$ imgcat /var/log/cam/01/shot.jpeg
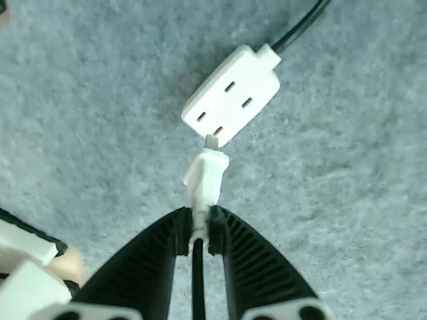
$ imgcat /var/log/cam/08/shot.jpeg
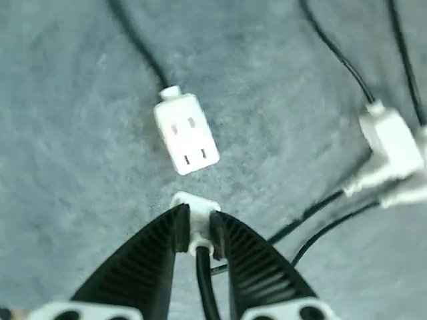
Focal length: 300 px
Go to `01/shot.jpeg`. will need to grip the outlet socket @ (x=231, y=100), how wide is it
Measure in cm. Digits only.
3
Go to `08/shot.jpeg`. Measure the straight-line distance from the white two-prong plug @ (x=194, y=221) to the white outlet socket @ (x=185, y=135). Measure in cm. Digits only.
8
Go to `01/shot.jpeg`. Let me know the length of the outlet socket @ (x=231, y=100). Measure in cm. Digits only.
6
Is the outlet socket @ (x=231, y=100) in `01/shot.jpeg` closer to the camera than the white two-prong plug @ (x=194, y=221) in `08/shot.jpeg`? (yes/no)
no
